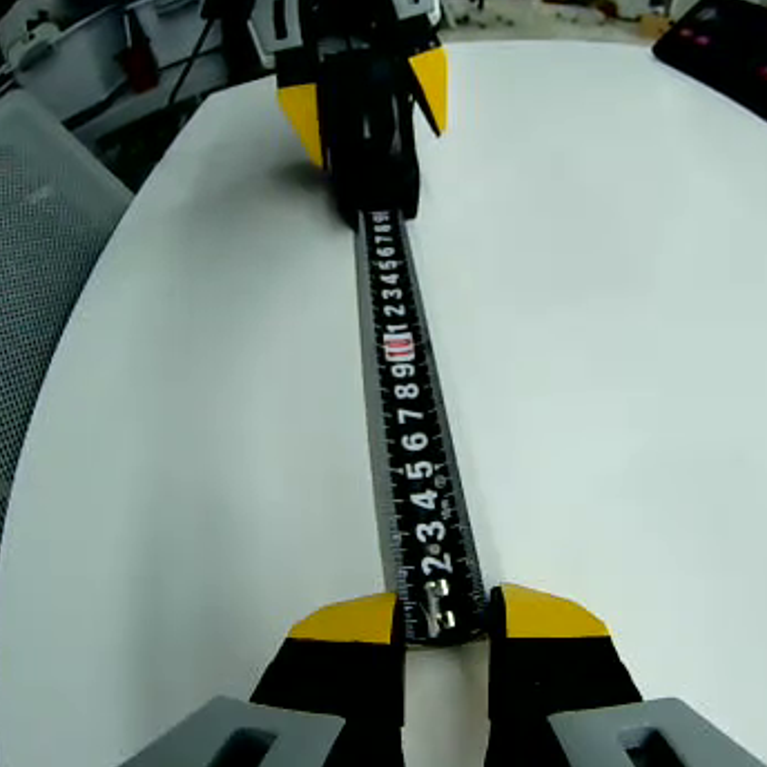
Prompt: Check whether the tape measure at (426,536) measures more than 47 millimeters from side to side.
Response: No

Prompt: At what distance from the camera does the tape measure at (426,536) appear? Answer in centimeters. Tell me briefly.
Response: In camera coordinates, the tape measure at (426,536) has a depth of 12.7 centimeters.

